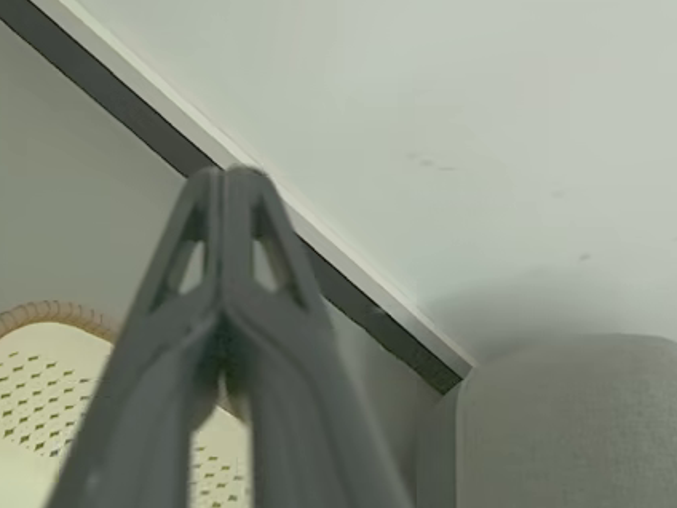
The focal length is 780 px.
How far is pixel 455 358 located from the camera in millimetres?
991

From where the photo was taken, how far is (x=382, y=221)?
0.847m

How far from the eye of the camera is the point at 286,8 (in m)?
0.667

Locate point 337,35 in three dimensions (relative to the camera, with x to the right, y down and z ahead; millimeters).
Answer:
(-1, -193, 688)

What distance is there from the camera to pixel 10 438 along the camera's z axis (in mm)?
537

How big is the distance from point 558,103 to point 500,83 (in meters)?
0.057

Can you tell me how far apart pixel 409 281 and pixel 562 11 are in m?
0.353

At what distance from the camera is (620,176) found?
2.601 feet

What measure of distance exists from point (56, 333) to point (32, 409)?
92 millimetres

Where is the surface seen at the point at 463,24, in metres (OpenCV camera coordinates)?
(0.106, -0.196, 0.677)

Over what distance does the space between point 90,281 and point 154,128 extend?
18.4 cm

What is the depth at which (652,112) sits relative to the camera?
73.7 cm

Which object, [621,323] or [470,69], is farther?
[621,323]

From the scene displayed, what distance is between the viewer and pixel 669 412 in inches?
28.85

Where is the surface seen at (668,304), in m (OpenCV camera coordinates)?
(0.352, 0.052, 0.919)

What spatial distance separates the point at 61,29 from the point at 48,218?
0.598 ft

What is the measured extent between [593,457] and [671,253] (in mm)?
252

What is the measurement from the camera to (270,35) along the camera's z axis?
0.689 m

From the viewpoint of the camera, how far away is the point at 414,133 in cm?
76.3
